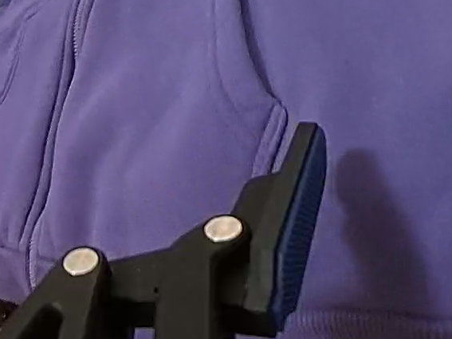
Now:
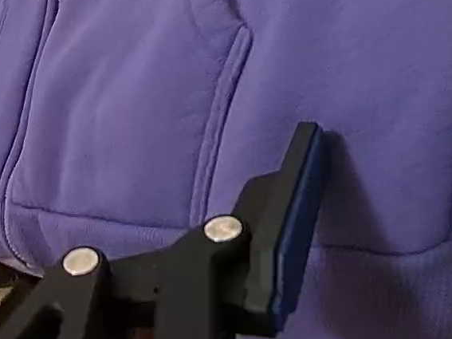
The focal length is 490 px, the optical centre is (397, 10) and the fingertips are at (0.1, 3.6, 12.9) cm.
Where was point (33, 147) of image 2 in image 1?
[59, 204]
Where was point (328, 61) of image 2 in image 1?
[365, 143]
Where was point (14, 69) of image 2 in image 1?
[32, 121]
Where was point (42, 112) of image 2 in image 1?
[66, 171]
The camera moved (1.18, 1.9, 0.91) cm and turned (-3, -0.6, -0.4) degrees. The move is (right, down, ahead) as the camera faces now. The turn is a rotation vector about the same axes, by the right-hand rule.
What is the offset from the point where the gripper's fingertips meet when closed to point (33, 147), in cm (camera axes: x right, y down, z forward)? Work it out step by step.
Same point in image 1: (59, 204)
Lens distortion: too large to triangulate
Depth by eye ≈ 19.0 cm
Right of the camera ≈ -18.4 cm
Down from the camera ≈ 6.9 cm
Offset = (right, down, depth) - fingertips = (-18.4, 6.9, 19.0) - (0.1, 3.6, 12.9) = (-18.5, 3.3, 6.1) cm
Between the fingers? no
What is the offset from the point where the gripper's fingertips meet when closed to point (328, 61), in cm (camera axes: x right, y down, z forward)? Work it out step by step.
Same point in image 1: (365, 143)
Lens distortion: small
With the camera's turn undone = (365, 143) rotated by (3, 0.6, 0.4) degrees = (370, 116)
Parallax in y = 116 - 61 = 55 px
Pixels from centre = 116 - 10 = 106 px
Depth = (focal length × move down - pixels from centre × move ahead) / parallax = (490 × 1.9 - 106 × 0.91) / 55 = (931 - 96.46) / 55 = 834.54 / 55 = 15.2 cm
Right of the camera = (x - centre x) × depth / focal length = (328 - 397) × 15.2 / 490 = -2.1 cm
Down from the camera = (y - centre y) × depth / focal length = (61 - 10) × 15.2 / 490 = 1.6 cm
Offset = (right, down, depth) - fingertips = (-2.1, 1.6, 15.2) - (0.1, 3.6, 12.9) = (-2.2, -2.0, 2.3) cm
Between the fingers? no
